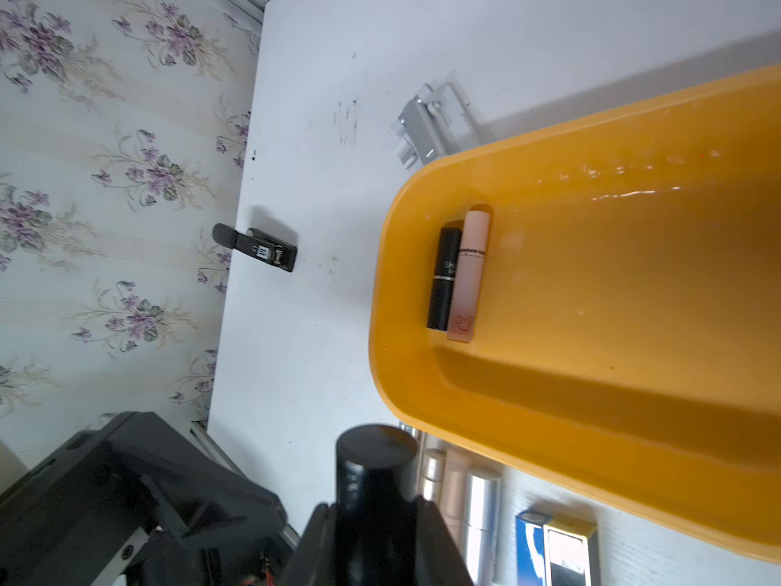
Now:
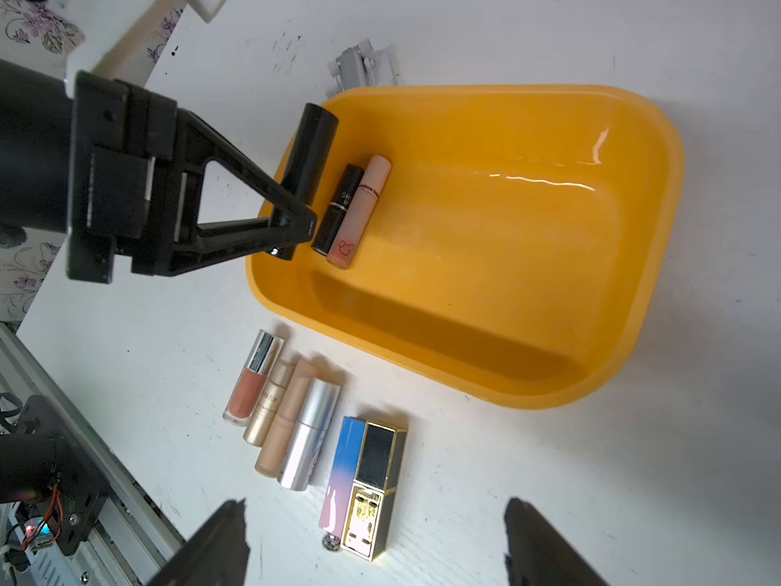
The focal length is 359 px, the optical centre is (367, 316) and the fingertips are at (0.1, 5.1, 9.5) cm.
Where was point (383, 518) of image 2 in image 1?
out of view
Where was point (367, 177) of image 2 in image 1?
[467, 238]
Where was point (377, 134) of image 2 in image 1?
[466, 190]
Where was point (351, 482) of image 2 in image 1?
out of view
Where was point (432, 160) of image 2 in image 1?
[537, 196]
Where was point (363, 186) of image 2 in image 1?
[464, 251]
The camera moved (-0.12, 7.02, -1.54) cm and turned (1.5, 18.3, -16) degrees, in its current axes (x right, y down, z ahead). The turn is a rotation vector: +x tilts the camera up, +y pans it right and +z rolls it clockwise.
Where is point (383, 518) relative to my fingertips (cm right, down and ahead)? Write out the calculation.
In image 1: out of view, so can't triangulate
Estimated depth ≈ 22.4 cm
Right of the camera ≈ 0.9 cm
Down from the camera ≈ 11.7 cm
Offset = (right, down, depth) - fingertips = (0.9, 11.7, 22.4) - (0.1, 5.1, 9.5) = (0.8, 6.6, 12.9) cm
If I closed now, would that point be between the fingertips? no
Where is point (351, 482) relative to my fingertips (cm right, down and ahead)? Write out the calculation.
In image 1: out of view, so can't triangulate
Estimated depth ≈ 23.4 cm
Right of the camera ≈ -1.1 cm
Down from the camera ≈ 10.1 cm
Offset = (right, down, depth) - fingertips = (-1.1, 10.1, 23.4) - (0.1, 5.1, 9.5) = (-1.2, 5.0, 13.9) cm
If I closed now, would that point be between the fingertips? no
